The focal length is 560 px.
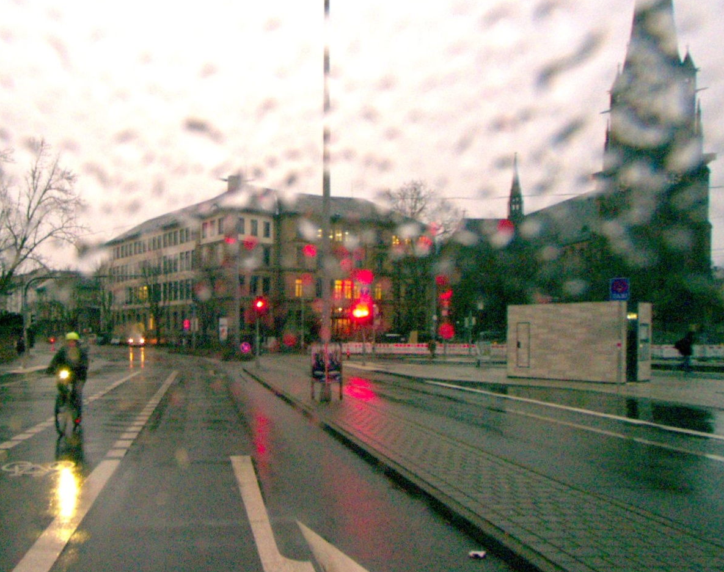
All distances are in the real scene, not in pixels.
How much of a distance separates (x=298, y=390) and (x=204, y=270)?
5799cm

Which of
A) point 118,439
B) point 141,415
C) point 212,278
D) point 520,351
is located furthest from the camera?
point 212,278

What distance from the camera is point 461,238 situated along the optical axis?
71337mm

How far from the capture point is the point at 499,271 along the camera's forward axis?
78687 millimetres

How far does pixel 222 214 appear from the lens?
77954mm

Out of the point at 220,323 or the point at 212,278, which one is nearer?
the point at 212,278

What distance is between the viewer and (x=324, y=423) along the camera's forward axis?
983 centimetres

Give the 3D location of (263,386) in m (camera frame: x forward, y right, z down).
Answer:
(17.73, -3.25, 3.23)

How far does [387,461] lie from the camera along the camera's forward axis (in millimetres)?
7005

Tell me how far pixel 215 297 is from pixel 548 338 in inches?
2071

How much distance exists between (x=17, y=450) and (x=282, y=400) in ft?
23.2

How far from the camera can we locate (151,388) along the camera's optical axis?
665 inches

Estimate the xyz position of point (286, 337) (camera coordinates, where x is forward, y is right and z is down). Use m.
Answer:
(72.58, -10.11, 6.61)

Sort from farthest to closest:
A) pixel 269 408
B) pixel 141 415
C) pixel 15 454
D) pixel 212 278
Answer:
pixel 212 278 → pixel 269 408 → pixel 141 415 → pixel 15 454

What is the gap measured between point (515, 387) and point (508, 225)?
61296mm

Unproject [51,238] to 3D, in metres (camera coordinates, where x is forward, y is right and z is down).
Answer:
(33.38, -20.43, -3.48)

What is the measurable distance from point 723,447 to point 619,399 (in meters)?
7.18

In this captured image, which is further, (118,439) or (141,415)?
(141,415)

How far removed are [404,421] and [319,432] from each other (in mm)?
2321

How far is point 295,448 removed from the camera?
26.8 ft

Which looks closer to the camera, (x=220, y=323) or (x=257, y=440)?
(x=257, y=440)

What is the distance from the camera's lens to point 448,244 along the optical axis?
69.3 m

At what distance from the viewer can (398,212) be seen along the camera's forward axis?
232 feet
